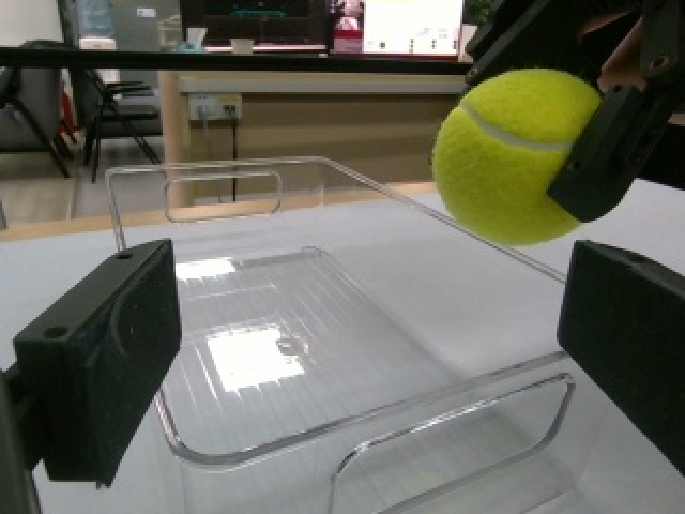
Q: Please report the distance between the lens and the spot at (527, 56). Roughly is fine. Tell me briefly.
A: Close to 8 in.
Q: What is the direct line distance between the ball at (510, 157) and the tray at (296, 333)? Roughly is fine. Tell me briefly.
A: Estimated: 7 in.
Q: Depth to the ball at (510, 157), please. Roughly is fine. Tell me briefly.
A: Roughly 6 in.
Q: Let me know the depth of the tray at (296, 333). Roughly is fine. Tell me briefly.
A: Close to 11 in.
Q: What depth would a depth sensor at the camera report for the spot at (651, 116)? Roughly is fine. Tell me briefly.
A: The spot at (651, 116) sits about 6 in away.
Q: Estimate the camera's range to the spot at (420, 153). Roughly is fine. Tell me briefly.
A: Depth: 65 in.
